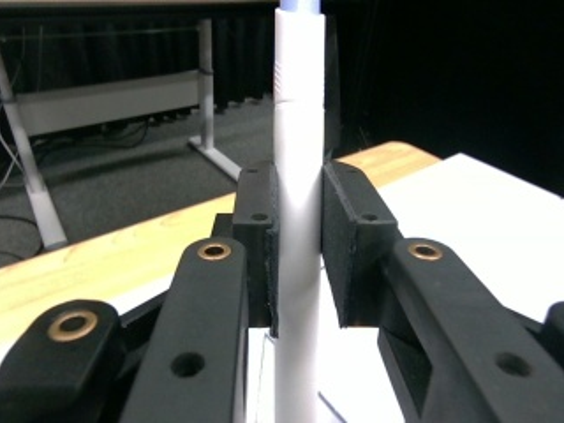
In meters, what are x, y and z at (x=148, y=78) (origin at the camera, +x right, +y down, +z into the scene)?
(-0.567, -0.566, 1.608)

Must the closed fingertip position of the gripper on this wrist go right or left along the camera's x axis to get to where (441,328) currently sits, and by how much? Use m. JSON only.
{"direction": "right", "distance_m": 0.017}

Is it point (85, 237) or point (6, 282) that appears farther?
point (85, 237)

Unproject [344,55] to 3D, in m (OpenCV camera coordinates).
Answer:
(0.213, -0.533, 1.310)

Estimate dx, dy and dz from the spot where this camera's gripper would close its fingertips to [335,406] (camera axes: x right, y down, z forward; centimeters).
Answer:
(2.5, 11.2, 11.2)

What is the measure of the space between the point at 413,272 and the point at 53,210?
5.168 ft

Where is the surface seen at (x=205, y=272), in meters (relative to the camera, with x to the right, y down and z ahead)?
(-0.014, 0.011, 0.068)

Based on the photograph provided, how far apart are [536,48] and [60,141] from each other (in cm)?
203.7

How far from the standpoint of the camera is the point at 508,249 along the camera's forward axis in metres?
0.365

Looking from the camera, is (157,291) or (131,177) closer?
(157,291)

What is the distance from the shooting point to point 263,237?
0.080m

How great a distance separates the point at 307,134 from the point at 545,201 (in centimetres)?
45.7

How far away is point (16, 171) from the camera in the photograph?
167.5 cm

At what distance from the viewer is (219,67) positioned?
7.378 ft

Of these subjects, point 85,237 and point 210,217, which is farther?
point 85,237

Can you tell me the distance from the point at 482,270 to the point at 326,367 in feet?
0.589

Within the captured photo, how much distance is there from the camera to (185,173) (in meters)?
1.763

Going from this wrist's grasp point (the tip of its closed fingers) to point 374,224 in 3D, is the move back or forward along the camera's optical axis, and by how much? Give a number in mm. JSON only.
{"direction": "back", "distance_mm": 32}

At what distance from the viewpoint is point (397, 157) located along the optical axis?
550 mm

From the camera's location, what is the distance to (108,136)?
2.046m

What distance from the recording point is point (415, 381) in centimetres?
7.0

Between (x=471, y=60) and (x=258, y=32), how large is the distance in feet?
5.633

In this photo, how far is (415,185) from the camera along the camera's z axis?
1.487 ft

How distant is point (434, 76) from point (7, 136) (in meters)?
1.534

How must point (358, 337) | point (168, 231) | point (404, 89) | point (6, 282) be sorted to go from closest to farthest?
point (358, 337), point (6, 282), point (168, 231), point (404, 89)

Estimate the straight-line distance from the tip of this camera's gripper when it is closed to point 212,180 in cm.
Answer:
165.4

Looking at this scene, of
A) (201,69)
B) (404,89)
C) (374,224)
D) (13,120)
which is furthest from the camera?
(201,69)
